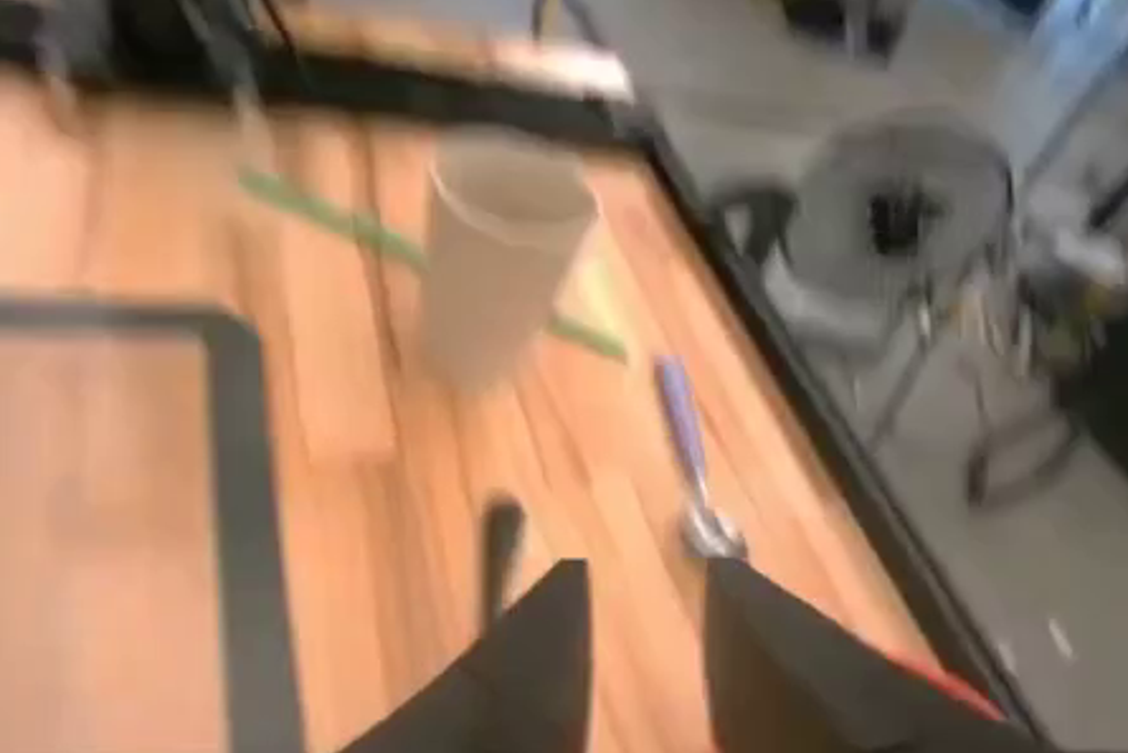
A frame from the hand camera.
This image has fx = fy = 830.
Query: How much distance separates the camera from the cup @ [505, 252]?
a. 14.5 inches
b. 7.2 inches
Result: a
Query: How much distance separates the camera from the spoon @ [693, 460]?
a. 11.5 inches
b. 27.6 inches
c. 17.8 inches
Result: c
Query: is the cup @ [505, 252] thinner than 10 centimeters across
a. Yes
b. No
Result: a
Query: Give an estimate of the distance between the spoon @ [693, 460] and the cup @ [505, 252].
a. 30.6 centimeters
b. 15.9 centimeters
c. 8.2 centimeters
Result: b
